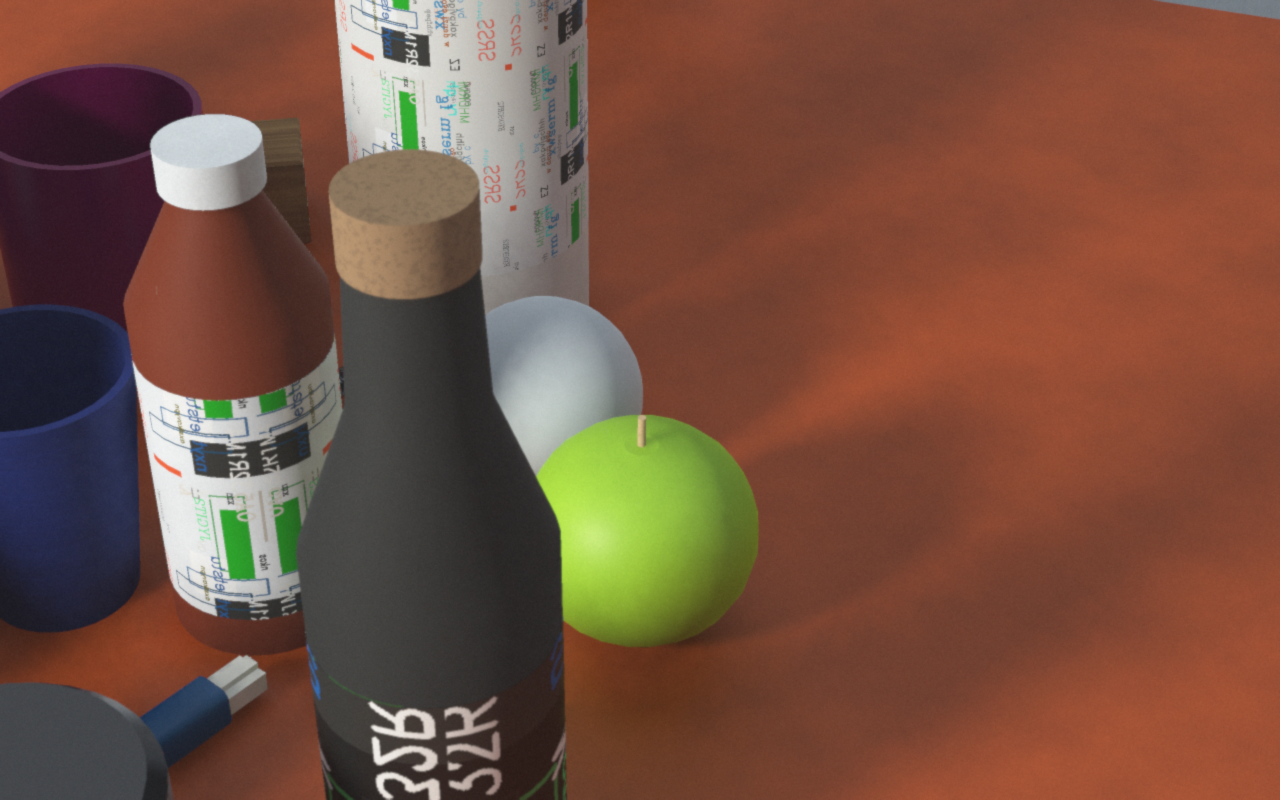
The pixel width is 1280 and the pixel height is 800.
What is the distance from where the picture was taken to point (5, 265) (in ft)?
2.453

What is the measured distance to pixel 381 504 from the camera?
427 millimetres

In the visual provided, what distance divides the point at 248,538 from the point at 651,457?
4.79 inches

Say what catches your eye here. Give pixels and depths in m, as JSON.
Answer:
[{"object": "bottle", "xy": [231, 385], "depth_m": 0.564}]

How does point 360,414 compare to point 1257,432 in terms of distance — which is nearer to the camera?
point 360,414

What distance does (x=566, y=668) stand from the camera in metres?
0.622

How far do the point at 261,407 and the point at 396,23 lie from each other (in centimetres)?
16.3

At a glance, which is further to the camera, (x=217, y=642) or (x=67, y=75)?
(x=67, y=75)

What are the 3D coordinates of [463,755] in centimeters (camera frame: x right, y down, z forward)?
(-4.0, 8.1, 45.8)

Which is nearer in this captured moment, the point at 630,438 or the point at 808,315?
the point at 630,438

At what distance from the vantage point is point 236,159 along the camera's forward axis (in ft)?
1.780

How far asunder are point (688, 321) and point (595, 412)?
0.132m

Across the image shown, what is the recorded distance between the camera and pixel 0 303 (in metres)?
0.781

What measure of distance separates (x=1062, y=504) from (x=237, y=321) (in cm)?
29.2

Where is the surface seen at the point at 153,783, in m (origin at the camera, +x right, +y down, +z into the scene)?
(-0.106, 0.083, 0.438)

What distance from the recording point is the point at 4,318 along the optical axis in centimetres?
62.5

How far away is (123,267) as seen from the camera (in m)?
0.727

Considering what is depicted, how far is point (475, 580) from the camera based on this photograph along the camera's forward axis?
17.08 inches
